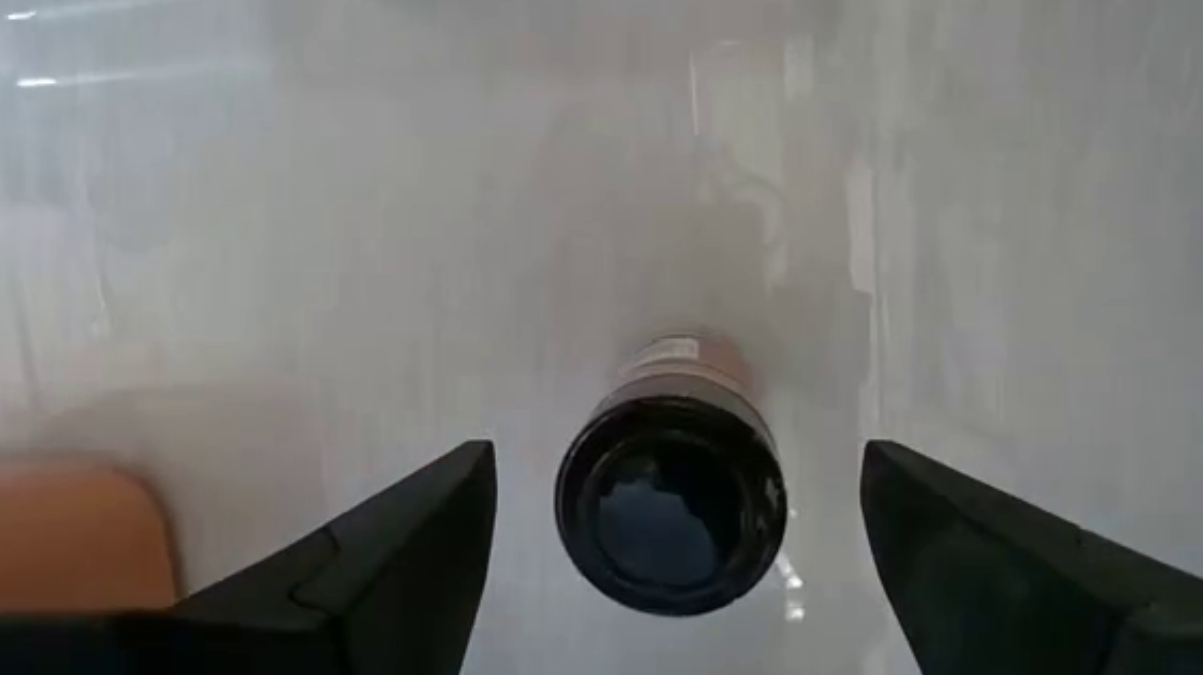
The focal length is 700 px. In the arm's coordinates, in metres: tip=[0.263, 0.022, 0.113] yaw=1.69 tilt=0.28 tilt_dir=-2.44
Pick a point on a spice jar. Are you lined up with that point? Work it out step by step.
Spice jar: at (672, 508)
Where the gripper would land: (693, 449)
Error right in the picture ≈ -0.003 m
Error up in the picture ≈ -0.012 m
Picture right, in the arm's axes = (cos(yaw), sin(yaw)) = (cos(1.69), sin(1.69)) = (-0.119, 0.993)
Picture up, in the arm's axes = (-sin(yaw), cos(yaw)) = (-0.993, -0.119)
Move = error right × picture right + error up × picture up = -0.003 × (-0.119, 0.993) + (-0.012) × (-0.993, -0.119) = (0.012, -0.002) m
New position = tip + move = (0.263, 0.022) + (0.012, -0.002) = (0.275, 0.020) m
Length of the move = √(0.012² + (-0.002)²) = 0.012 m
Lined up (within 0.02 m)? 0.012 < 0.02, so yes
